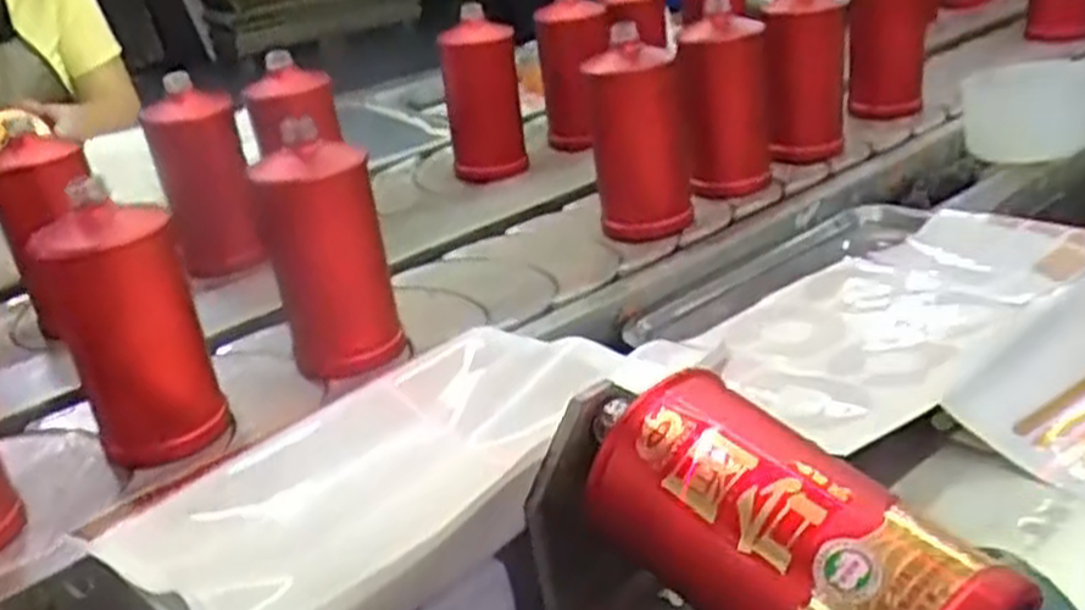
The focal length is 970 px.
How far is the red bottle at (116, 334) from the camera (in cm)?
66.3
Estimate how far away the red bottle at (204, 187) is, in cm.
95.0
